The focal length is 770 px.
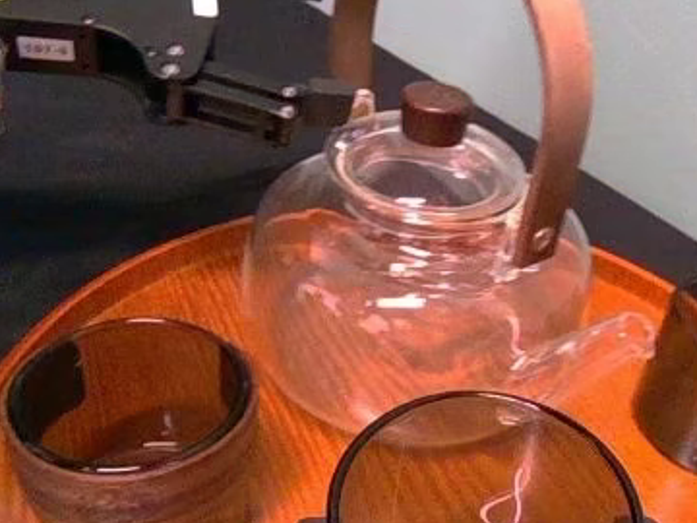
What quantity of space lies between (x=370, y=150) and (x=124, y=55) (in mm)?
101

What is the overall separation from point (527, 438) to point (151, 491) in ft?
0.341

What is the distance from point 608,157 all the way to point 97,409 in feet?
1.285

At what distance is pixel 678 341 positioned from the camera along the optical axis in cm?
28.5

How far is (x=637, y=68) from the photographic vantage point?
1.603 ft

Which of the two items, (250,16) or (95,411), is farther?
(250,16)

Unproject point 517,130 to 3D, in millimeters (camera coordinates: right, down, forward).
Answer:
(131, -101, 585)

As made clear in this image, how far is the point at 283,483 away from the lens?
0.283 metres

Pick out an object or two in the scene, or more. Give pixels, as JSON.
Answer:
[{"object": "glass", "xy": [483, 518]}]

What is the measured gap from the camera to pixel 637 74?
49.0 centimetres

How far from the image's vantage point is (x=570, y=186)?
246mm

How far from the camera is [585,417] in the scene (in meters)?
0.318

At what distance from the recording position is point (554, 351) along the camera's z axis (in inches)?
10.42

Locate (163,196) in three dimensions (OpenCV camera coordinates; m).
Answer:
(-0.106, -0.037, 0.466)

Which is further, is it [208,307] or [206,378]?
[208,307]

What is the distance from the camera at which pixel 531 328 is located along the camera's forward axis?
269 mm

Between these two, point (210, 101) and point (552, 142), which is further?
point (210, 101)

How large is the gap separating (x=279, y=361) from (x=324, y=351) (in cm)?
2.5
